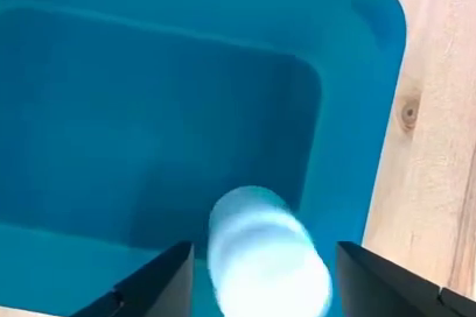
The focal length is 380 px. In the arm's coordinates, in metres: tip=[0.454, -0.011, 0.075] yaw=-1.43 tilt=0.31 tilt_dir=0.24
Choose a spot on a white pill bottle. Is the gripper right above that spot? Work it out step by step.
White pill bottle: at (266, 266)
Where the gripper would land: (274, 262)
Error right in the image: about -0.003 m
Error up in the image: about 0.000 m
Image right, in the arm's axes = (cos(yaw), sin(yaw)) = (cos(-1.43), sin(-1.43)) = (0.140, -0.990)
Image up, in the arm's axes = (-sin(yaw), cos(yaw)) = (0.990, 0.140)
Move = error right * image right + error up * image up = -0.003 * (0.140, -0.990) + 0.000 * (0.990, 0.140) = (0.000, 0.003) m
Target = tip + move = (0.454, -0.011) + (0.000, 0.003) = (0.454, -0.008) m
Length of the move = sqrt(0.000^2 + 0.003^2) = 0.003 m
Lined up (within 0.02 m)? 0.003 < 0.02, so yes
